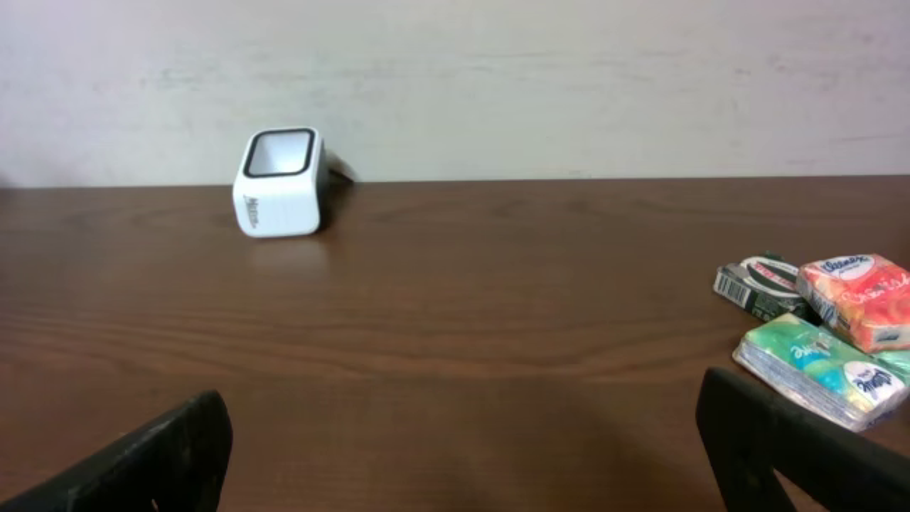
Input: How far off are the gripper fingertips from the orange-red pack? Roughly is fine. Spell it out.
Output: fourteen inches
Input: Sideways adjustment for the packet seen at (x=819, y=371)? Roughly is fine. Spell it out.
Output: right nine inches
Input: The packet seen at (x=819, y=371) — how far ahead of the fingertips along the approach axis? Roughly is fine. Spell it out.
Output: six inches
